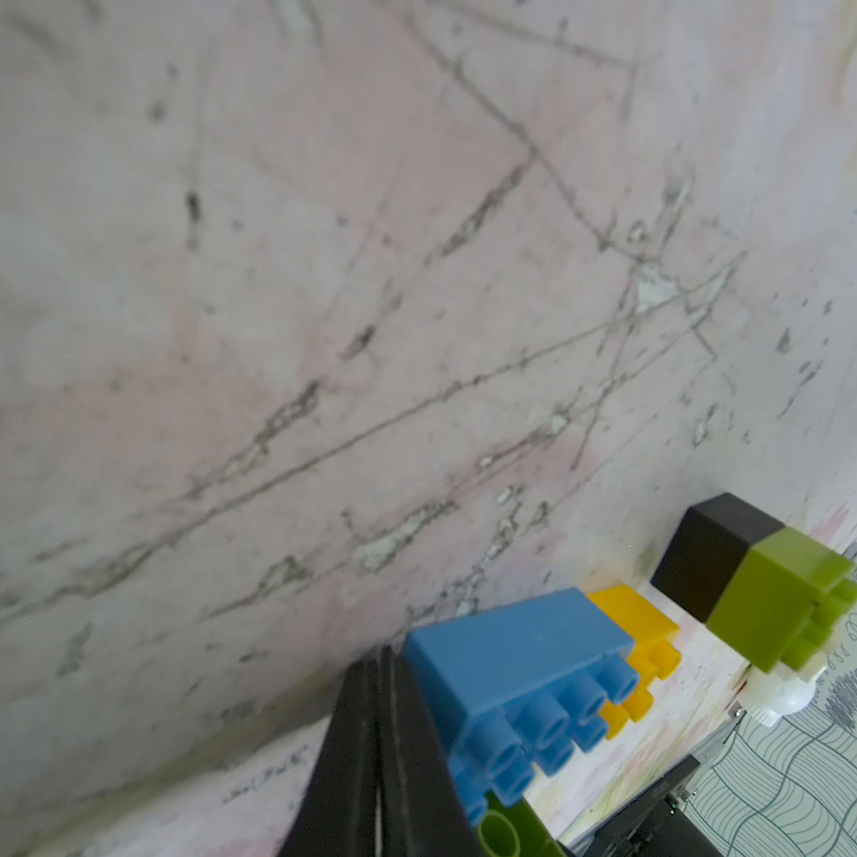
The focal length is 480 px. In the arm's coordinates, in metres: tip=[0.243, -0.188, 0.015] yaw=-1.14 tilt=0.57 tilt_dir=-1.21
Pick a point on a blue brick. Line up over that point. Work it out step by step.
Blue brick: at (520, 667)
Going straight down, the gripper lands at: (371, 677)
Gap right in the image ~ 0.026 m
Gap up in the image ~ 0.002 m
Image right, in the arm's axes = (cos(yaw), sin(yaw)) = (cos(-1.14), sin(-1.14)) = (0.418, -0.909)
Image up, in the arm's axes = (-sin(yaw), cos(yaw)) = (0.909, 0.418)
Move = gap right * image right + gap up * image up = 0.026 * (0.418, -0.909) + 0.002 * (0.909, 0.418) = (0.013, -0.023) m
Goal = tip + move = (0.243, -0.188) + (0.013, -0.023) = (0.256, -0.211) m
Length of the move = sqrt(0.013**2 + (-0.023)**2) = 0.026 m
Already lined up (within 0.02 m)? 0.026 >= 0.02, so no
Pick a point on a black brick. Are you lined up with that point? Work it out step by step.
Black brick: at (711, 557)
Going straight down, the gripper lands at: (371, 677)
Gap right in the image ~ 0.120 m
Gap up in the image ~ -0.021 m (measured in the arm's xy plane; from this camera angle, the point appears above the landing spot)
Image right, in the arm's axes = (cos(yaw), sin(yaw)) = (cos(-1.14), sin(-1.14)) = (0.418, -0.909)
Image up, in the arm's axes = (-sin(yaw), cos(yaw)) = (0.909, 0.418)
Move = gap right * image right + gap up * image up = 0.120 * (0.418, -0.909) + (-0.021) * (0.909, 0.418) = (0.031, -0.118) m
Goal = tip + move = (0.243, -0.188) + (0.031, -0.118) = (0.274, -0.306) m
Length of the move = sqrt(0.031**2 + (-0.118)**2) = 0.122 m
Lined up (within 0.02 m)? 0.122 >= 0.02, so no
